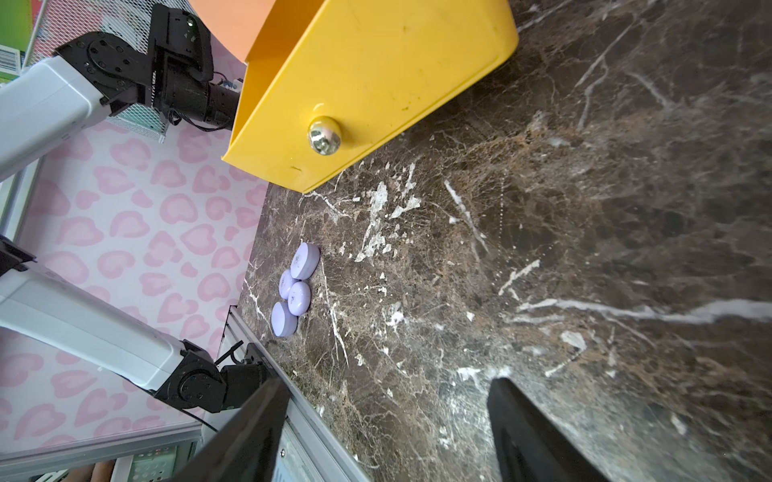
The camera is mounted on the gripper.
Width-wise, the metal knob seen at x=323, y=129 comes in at 2.1 cm.
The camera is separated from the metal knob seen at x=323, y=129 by 17.1 cm.
